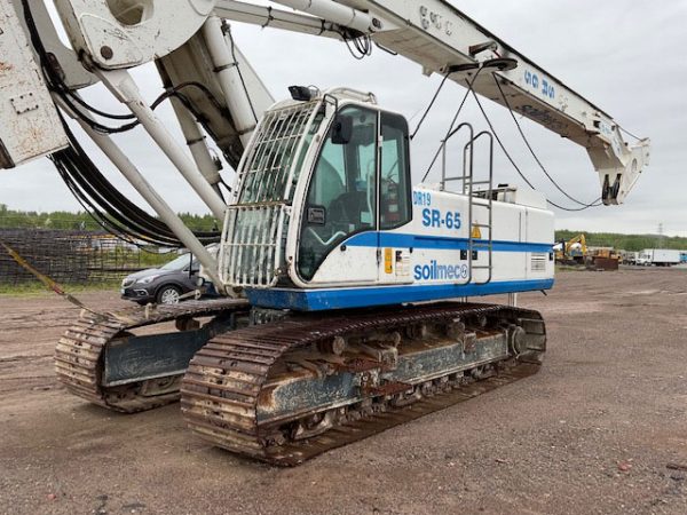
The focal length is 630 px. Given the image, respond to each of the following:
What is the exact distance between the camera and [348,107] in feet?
18.5

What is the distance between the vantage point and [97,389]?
5961mm

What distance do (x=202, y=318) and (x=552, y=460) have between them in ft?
13.2

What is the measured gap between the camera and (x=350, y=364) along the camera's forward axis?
568 cm

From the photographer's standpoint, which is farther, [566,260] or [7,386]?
[566,260]

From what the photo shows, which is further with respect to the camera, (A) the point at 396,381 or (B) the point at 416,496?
(A) the point at 396,381

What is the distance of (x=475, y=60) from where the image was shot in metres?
7.87

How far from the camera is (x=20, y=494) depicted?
14.4 feet

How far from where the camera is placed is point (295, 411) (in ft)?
16.9

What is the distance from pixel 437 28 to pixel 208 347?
15.0 feet

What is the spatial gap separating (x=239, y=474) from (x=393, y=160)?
10.4ft

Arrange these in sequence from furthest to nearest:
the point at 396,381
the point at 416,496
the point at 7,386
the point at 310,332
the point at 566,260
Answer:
the point at 566,260 > the point at 7,386 > the point at 396,381 > the point at 310,332 > the point at 416,496

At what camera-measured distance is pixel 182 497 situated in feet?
14.3

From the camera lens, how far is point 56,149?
14.3 ft

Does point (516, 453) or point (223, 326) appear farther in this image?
point (223, 326)

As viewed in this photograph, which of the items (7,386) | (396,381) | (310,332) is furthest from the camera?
(7,386)

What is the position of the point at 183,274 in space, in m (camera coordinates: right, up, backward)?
(-3.86, -0.40, -15.24)

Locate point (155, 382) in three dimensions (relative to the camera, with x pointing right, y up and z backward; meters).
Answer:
(-2.00, -1.33, -6.70)

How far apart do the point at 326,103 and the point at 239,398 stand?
2632mm

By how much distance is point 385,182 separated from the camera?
19.6 feet

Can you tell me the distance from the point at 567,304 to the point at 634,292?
25.8ft

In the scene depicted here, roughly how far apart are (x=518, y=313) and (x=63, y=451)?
20.0 ft

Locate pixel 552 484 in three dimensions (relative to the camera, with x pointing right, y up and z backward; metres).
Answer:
(1.54, -1.68, -4.66)
